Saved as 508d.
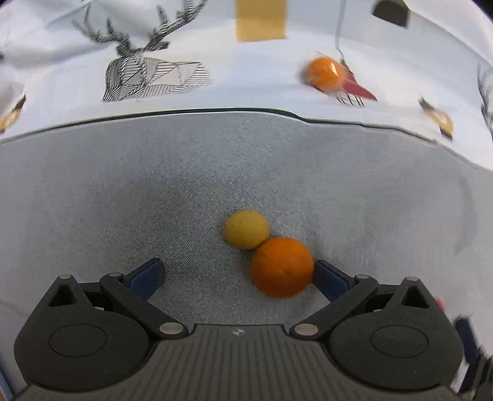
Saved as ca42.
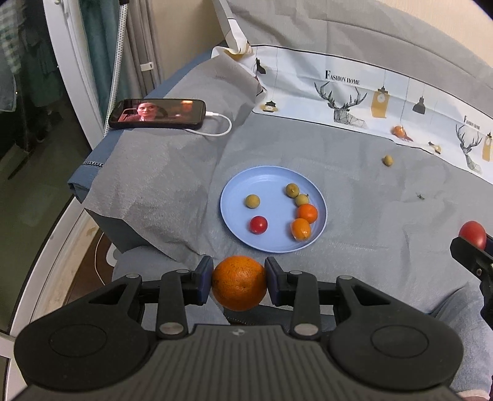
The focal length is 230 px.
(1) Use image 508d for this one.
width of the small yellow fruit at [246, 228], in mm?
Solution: 30 millimeters
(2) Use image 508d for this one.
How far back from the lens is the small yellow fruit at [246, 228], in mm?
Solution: 136 millimeters from the camera.
